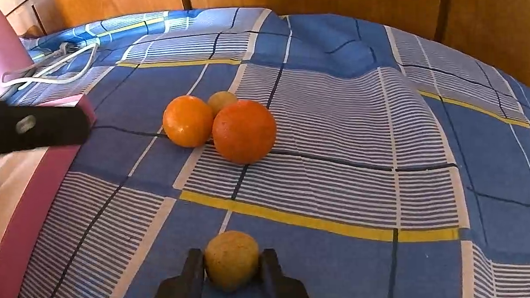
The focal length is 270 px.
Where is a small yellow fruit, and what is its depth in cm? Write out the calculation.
Location: (231, 259)
Opposite edges: (229, 230), (234, 290)
Size in the image = √((234 − 229)² + (290 − 230)²) = 60 px
Actual size ≈ 2.7 cm
Distance = focal length × actual size ÷ size in the image = 270 × 2.7 ÷ 60 = 12.2 cm
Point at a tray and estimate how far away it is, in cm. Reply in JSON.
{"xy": [31, 186], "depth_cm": 14.5}
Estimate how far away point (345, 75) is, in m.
0.216
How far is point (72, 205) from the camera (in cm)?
16.6
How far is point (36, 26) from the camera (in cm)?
42.4
